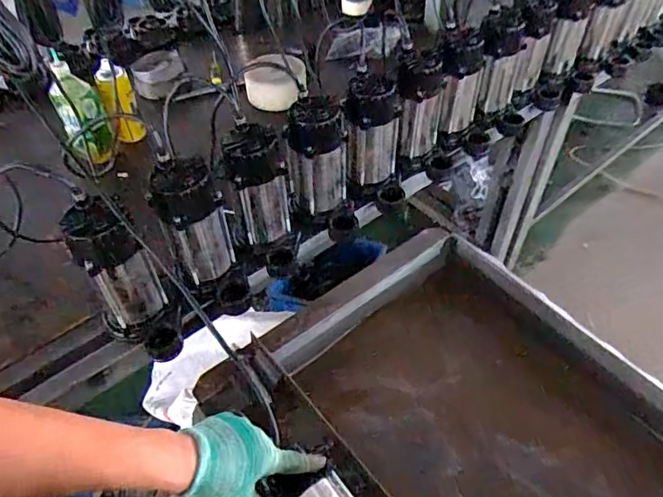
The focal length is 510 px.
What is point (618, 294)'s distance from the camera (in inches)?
75.69

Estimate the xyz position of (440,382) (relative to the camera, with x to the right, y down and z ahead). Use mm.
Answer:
(191, 236, 905)

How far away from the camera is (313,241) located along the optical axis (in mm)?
964

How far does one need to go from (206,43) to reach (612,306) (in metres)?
1.653

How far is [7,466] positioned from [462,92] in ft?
3.170

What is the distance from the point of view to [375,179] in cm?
98.9

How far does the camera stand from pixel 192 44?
1372 mm

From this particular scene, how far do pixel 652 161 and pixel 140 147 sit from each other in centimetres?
216.0

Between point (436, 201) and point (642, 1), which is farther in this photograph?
point (436, 201)

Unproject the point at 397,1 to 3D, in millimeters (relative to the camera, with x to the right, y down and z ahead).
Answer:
(183, -686, 1426)

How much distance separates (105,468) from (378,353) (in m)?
0.537

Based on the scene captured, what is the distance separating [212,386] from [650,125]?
89.55 inches

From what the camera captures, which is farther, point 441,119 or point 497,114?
point 497,114

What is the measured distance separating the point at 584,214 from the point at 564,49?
1018 mm

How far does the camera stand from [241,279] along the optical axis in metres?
0.864

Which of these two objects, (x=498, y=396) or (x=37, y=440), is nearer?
(x=37, y=440)

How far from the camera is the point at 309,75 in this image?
1.339m

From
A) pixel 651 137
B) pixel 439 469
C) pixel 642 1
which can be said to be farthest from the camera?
pixel 651 137

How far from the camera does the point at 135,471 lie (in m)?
0.486

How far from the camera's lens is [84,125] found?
106.0cm

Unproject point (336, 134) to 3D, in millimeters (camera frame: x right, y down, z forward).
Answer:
(8, -191, 863)

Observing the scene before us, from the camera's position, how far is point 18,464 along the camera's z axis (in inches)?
17.55

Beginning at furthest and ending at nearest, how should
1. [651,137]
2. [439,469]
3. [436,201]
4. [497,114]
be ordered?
[651,137]
[436,201]
[497,114]
[439,469]
